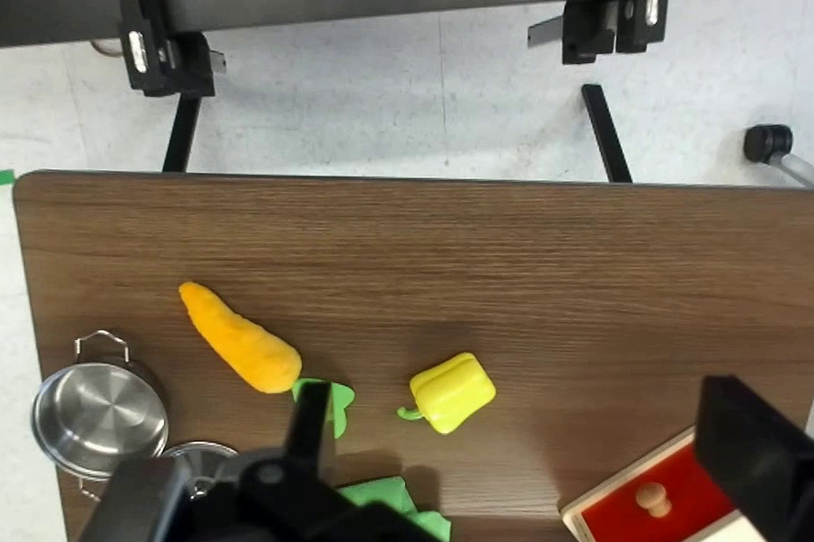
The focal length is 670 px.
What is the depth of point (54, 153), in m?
1.180
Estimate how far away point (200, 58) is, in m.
0.453
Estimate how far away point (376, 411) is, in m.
0.546
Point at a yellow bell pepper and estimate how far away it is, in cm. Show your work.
Position in the image: (453, 392)
Edges: (427, 370), (460, 423)
Apparent size = √((460 − 427)² + (423 − 370)²) = 62 px
Real size ≈ 4.8 cm
Depth = focal length × real size ÷ apparent size = 670 × 4.8 ÷ 62 = 51.9 cm
